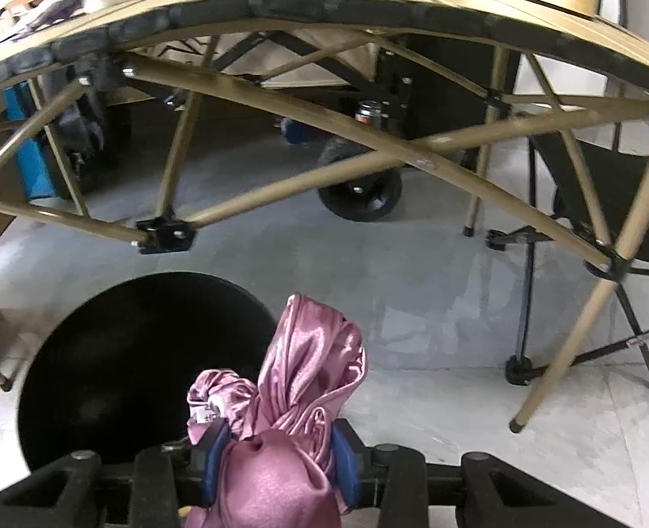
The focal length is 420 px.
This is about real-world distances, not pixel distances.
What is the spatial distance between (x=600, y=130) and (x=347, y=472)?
162.8 centimetres

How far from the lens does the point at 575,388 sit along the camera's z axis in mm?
560

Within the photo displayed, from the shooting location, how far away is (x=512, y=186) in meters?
0.979

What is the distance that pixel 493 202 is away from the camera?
0.281 meters

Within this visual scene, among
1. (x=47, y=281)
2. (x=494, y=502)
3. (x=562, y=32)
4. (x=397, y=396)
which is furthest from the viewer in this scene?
(x=47, y=281)

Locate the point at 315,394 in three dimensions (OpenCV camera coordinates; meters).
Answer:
(-0.003, 0.047, 0.144)

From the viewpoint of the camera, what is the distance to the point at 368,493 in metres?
0.085

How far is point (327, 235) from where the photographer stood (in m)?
0.815

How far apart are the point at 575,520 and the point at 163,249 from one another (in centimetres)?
33.0

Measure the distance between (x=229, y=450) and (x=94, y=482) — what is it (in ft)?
0.149

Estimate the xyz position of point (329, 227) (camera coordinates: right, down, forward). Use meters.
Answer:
(0.011, -0.074, 0.834)

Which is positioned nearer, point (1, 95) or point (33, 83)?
point (33, 83)

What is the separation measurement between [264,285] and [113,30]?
23.33 inches

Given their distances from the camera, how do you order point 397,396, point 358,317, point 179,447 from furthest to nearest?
point 358,317 → point 397,396 → point 179,447

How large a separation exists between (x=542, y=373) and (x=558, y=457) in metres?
0.128

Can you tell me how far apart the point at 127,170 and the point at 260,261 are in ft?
1.930

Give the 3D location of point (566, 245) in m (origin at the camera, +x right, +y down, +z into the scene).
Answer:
(0.198, -0.022, 0.301)

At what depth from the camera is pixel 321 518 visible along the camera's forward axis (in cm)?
9.3

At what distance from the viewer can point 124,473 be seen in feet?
0.249

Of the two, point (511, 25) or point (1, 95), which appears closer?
point (511, 25)

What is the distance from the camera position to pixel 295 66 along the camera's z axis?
24.05 inches

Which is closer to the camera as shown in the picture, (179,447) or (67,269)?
(179,447)

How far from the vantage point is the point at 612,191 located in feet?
1.672
